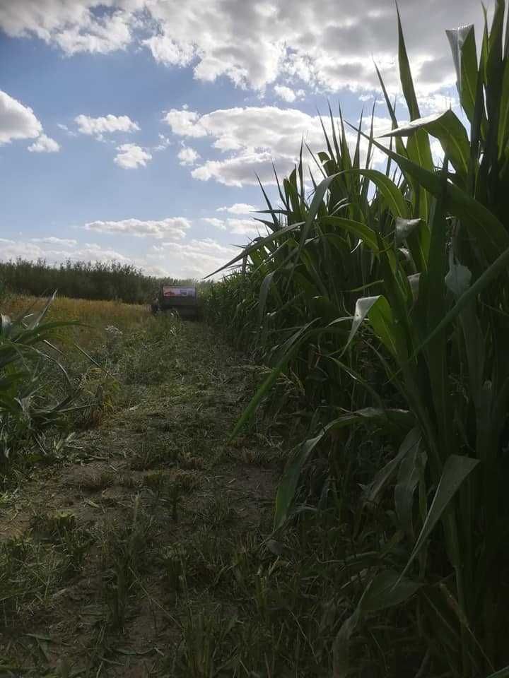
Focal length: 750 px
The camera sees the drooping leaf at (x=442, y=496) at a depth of 2.0 meters.
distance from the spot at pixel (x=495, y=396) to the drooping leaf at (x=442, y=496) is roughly 0.4 meters
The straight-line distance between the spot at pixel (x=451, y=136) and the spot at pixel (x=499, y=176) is 0.2 meters.
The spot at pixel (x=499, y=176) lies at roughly 2.1 meters from the camera.
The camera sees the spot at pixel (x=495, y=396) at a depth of 2.2 meters.
